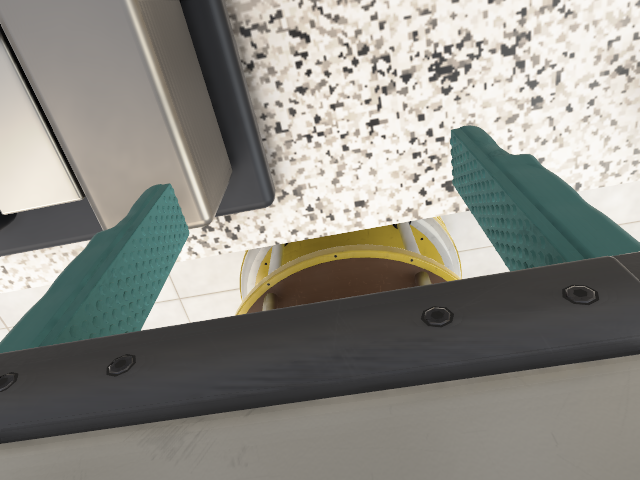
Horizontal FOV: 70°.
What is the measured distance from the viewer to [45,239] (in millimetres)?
325

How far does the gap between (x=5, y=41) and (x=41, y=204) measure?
85 millimetres

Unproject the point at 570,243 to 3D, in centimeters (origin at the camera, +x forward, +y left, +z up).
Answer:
(9.6, -5.3, -0.1)

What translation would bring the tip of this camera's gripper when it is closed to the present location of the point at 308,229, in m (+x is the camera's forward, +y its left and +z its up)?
(0.165, 0.006, -0.014)

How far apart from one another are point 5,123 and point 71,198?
48 mm

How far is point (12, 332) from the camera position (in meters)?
0.108

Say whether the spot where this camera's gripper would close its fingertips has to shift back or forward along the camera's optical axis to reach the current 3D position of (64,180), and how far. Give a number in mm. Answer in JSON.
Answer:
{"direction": "forward", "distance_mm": 65}

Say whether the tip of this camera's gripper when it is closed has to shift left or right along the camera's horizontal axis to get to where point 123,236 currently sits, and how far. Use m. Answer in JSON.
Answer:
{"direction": "left", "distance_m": 0.060}

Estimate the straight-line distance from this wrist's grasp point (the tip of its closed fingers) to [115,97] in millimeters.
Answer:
100

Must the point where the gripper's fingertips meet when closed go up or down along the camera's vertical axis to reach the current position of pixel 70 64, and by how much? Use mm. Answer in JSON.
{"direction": "up", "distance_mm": 53}

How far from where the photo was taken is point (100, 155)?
8.57 inches

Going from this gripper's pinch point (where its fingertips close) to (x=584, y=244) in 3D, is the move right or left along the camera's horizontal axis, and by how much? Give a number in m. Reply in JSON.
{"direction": "right", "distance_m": 0.057}

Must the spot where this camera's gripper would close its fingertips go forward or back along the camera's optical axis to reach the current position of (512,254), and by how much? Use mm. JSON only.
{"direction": "back", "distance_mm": 61}

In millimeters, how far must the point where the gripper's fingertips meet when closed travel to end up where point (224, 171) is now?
108

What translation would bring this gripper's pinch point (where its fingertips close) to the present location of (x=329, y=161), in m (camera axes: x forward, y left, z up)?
(0.138, -0.010, 0.033)

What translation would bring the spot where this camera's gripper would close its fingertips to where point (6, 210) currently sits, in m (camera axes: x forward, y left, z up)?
(0.074, 0.174, -0.006)

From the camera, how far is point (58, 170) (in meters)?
0.247

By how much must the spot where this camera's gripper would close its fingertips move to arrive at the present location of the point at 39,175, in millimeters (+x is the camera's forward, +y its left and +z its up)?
(64, 149, 13)

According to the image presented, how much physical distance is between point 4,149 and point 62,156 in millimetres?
29

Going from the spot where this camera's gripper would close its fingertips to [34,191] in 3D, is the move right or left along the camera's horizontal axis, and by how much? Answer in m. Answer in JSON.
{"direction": "left", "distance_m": 0.155}
